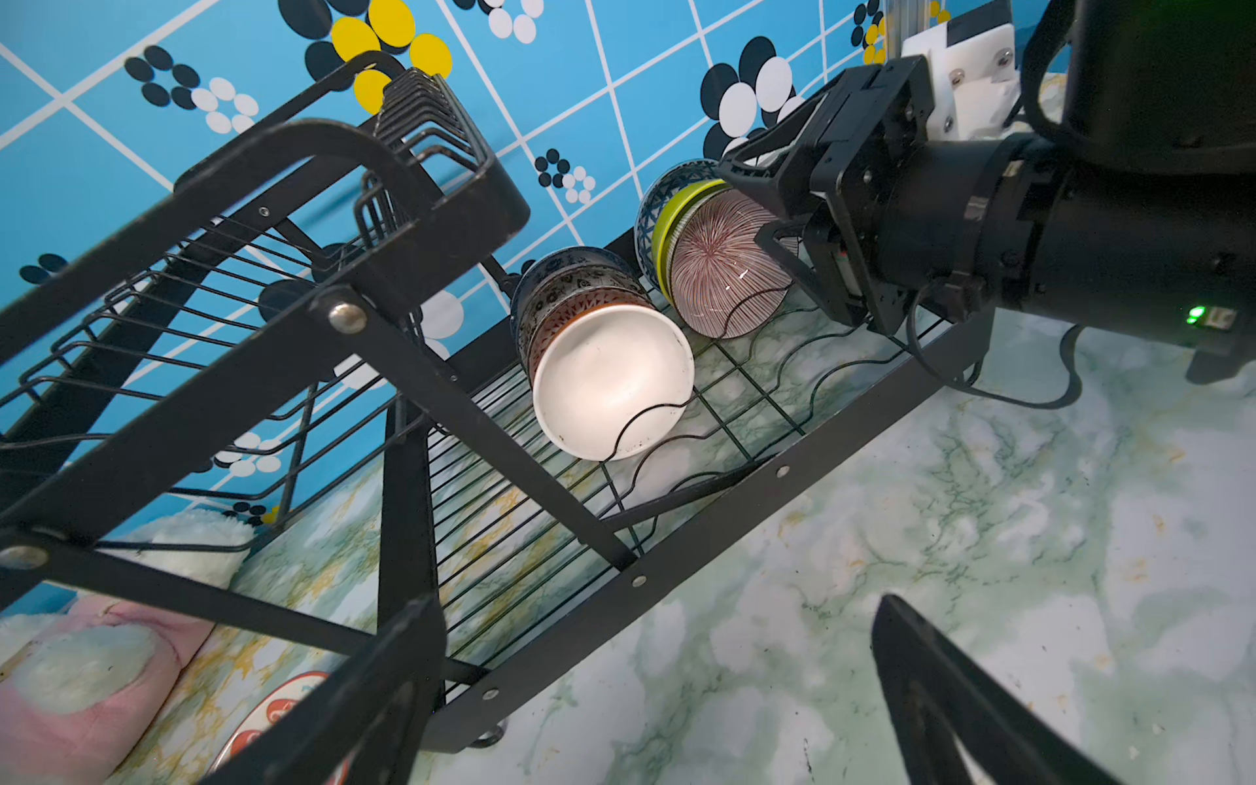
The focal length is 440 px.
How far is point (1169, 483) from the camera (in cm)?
21.9
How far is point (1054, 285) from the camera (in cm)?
14.0
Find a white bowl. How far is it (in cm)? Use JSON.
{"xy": [617, 364], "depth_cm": 35.4}
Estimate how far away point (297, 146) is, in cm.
9.3
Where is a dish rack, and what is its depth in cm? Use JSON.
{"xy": [547, 543], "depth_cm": 34.3}
